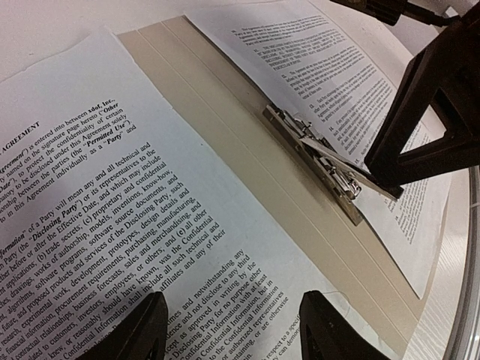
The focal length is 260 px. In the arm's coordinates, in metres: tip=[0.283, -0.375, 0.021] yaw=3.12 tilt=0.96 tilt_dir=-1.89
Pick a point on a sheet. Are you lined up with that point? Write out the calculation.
Sheet: pixel (307, 65)
Where the gripper would land if lowered vertically: (218, 305)
Offset right in the picture: about 0.075 m
Offset up in the picture: about 0.184 m
Picture right, in the arm's axes = (cos(yaw), sin(yaw)) = (cos(3.12), sin(3.12)) = (-1.000, 0.022)
Picture up, in the arm's axes = (-sin(yaw), cos(yaw)) = (-0.022, -1.000)
Move = offset right * picture right + offset up * picture up = 0.075 * (-1.000, 0.022) + 0.184 * (-0.022, -1.000) = (-0.079, -0.182) m
New position = tip + move = (0.283, -0.375) + (-0.079, -0.182) = (0.204, -0.557) m
Length of the move = sqrt((-0.079)^2 + (-0.182)^2) = 0.198 m
Lined up (within 0.02 m)? 0.198 >= 0.02, so no
